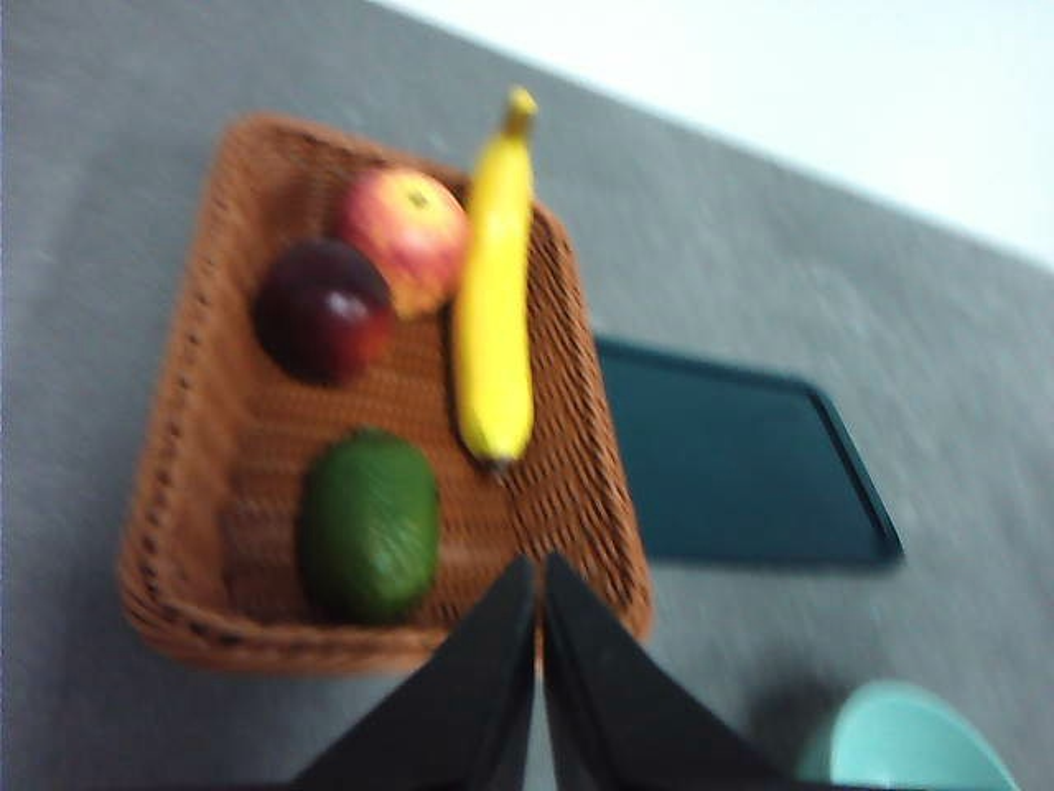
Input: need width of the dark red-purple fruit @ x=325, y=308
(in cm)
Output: Roughly 5.9 cm
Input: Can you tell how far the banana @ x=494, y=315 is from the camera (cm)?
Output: Roughly 38.8 cm
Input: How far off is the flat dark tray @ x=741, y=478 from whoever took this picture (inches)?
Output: Roughly 19.0 in
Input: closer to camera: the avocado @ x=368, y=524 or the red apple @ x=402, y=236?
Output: The avocado
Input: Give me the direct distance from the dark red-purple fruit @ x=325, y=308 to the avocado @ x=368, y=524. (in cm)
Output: Roughly 10.4 cm
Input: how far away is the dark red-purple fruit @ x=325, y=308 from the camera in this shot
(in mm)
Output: Roughly 326 mm
